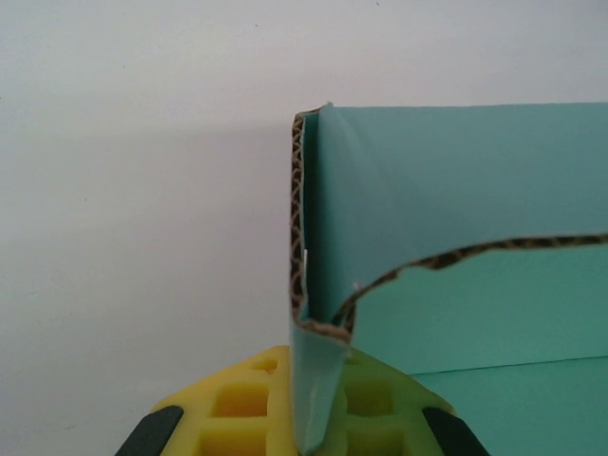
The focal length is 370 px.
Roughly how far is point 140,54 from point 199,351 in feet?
0.71

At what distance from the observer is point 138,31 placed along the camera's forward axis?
0.920 ft

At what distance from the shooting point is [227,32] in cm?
29.9

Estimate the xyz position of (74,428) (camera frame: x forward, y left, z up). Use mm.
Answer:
(162, 100, -88)

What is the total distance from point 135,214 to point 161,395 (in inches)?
3.93

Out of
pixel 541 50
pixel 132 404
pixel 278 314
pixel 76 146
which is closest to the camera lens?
pixel 132 404

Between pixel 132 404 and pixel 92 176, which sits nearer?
pixel 132 404

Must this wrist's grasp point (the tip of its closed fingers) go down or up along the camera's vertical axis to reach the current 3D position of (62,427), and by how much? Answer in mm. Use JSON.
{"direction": "down", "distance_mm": 53}

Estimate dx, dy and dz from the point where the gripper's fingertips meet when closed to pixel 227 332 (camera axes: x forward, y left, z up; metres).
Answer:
(0.101, 0.040, -0.020)

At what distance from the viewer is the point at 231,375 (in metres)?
0.08

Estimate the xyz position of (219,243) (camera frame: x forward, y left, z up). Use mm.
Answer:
(215, 47, -9)

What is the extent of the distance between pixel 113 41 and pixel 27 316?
203 mm

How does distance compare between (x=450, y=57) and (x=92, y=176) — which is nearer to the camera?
(x=92, y=176)

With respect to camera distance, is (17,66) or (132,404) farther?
(17,66)

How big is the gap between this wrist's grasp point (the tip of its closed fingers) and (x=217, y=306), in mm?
116

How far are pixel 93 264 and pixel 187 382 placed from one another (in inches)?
3.14

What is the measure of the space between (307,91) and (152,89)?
11.2cm

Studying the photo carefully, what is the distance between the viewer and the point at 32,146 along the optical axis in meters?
0.22

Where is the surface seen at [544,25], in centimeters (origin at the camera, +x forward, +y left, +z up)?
(40.3, -26.7, 22.2)

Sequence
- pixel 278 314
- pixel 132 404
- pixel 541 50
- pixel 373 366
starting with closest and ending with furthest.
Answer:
pixel 373 366, pixel 132 404, pixel 278 314, pixel 541 50

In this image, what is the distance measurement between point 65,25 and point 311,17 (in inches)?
7.68

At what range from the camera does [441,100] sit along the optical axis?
31.1 centimetres

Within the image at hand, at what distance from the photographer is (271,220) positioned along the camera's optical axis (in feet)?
0.75

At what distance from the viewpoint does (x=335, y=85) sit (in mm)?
295

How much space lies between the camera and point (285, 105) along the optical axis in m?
0.28

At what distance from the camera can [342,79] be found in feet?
0.98

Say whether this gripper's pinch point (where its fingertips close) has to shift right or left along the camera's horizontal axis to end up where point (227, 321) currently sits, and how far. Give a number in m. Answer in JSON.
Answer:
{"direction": "left", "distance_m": 0.041}
